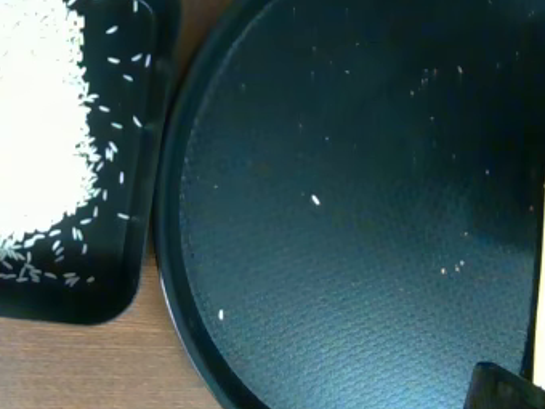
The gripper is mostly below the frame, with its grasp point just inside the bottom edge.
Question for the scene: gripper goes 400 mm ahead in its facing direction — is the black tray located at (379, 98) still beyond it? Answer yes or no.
no
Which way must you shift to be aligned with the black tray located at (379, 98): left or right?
right
